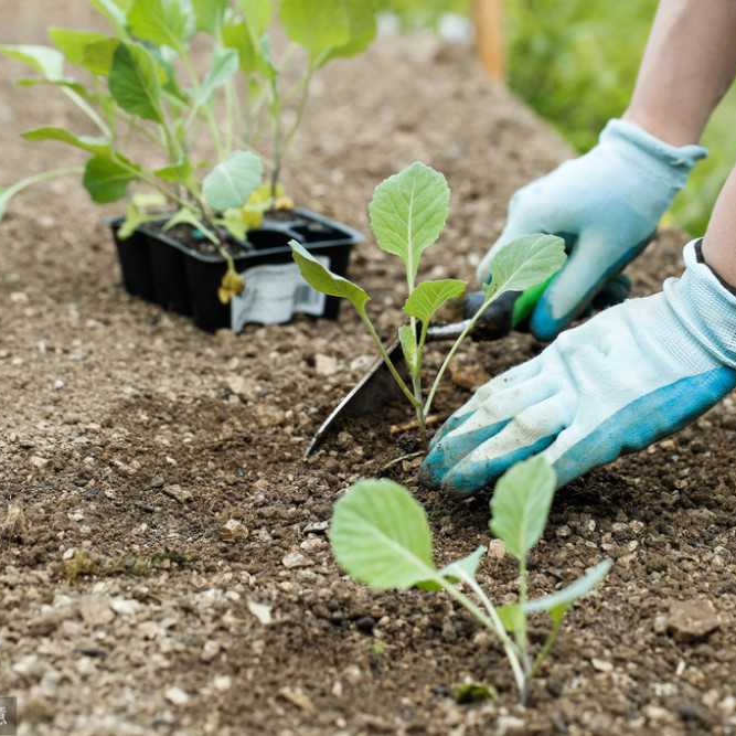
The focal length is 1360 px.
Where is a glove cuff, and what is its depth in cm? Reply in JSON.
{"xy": [723, 313], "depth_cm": 73.9}
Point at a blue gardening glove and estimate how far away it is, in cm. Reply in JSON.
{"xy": [610, 383], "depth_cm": 75.3}
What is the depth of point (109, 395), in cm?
85.8
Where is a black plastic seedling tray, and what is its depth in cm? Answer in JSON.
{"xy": [257, 267], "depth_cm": 93.9}
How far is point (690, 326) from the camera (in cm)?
74.7
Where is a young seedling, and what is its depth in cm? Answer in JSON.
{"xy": [407, 558], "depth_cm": 62.5}
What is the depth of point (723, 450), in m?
0.844
